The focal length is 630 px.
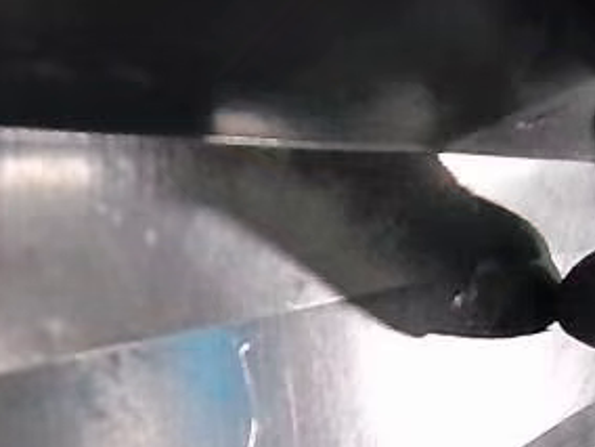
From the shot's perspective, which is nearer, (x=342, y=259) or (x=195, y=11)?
(x=195, y=11)

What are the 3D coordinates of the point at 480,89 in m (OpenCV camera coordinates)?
(0.020, -0.014, 0.071)

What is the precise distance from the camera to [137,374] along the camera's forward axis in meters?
0.067

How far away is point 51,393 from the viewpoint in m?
0.061

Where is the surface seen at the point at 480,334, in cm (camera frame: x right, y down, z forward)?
(2.8, 1.7, 9.4)

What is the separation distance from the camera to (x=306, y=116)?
74mm

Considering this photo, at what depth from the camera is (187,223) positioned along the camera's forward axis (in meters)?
0.072

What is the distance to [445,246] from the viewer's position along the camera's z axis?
0.091m

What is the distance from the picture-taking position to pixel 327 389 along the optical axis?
79 mm

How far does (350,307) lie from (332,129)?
0.075ft

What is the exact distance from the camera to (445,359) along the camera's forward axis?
0.294ft

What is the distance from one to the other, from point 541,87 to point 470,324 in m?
0.037

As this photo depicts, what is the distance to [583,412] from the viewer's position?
105 millimetres

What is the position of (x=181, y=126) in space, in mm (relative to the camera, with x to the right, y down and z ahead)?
(-12, -10, 71)

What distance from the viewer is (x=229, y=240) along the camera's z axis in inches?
2.93

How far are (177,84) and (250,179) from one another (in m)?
0.016

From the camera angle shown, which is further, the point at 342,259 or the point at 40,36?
the point at 342,259

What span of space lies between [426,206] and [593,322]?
0.029 meters
